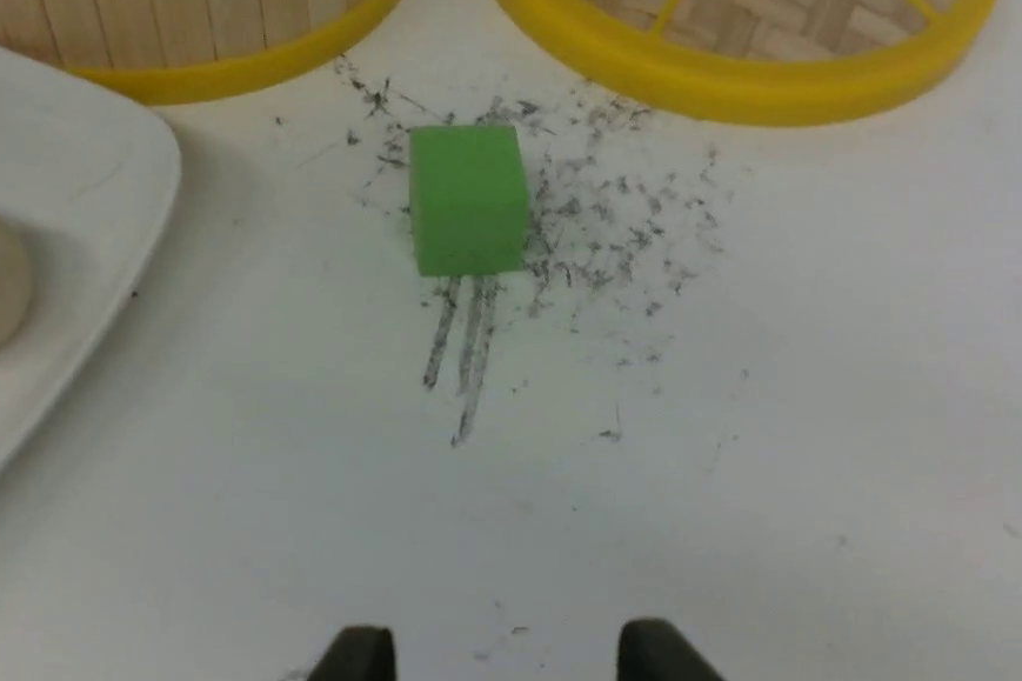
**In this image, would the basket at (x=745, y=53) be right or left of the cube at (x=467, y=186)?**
right

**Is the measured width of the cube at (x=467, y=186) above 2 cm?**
yes

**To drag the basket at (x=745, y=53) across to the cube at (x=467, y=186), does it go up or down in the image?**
down

